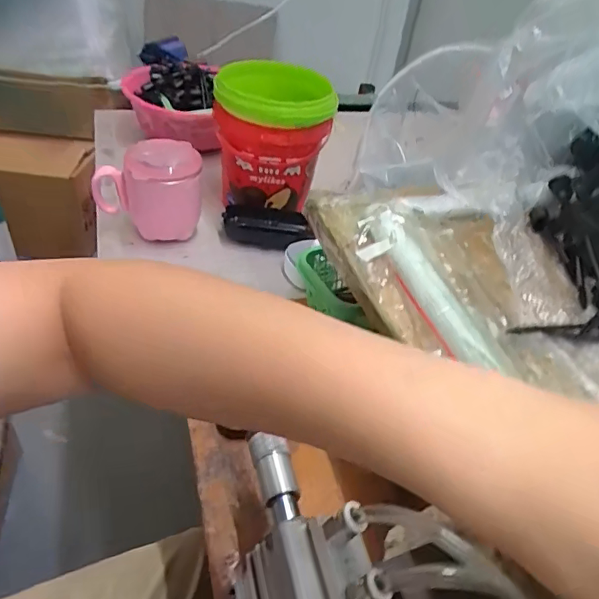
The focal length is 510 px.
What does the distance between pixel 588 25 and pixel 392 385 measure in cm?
29.4

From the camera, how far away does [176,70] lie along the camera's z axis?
2.329ft

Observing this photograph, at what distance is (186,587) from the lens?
46.4cm

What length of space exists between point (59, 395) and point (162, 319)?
0.245 ft

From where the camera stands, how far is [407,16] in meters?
1.580

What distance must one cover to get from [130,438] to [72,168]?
0.844 m

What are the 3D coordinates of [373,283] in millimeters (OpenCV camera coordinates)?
(48, -10, 334)

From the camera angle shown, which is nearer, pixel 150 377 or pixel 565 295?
pixel 150 377

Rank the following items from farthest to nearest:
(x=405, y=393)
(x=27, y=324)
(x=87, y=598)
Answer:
(x=87, y=598) > (x=27, y=324) > (x=405, y=393)

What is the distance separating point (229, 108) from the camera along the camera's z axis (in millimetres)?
517

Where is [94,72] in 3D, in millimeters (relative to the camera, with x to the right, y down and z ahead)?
(-589, -651, 1455)

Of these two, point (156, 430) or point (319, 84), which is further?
point (156, 430)

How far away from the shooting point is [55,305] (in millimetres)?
219

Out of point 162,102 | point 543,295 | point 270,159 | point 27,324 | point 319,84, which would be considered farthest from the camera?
point 162,102

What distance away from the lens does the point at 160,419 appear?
131.2 centimetres

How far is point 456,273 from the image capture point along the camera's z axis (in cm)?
33.6

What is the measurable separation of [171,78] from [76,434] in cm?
93.2

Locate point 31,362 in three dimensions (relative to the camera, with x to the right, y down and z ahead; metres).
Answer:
(-0.114, 0.027, 0.216)

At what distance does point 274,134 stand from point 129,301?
356 mm

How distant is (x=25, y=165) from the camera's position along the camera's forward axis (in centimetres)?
159.3

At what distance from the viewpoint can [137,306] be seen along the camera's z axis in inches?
8.43

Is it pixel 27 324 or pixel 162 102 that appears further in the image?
pixel 162 102

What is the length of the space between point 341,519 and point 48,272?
0.594 ft
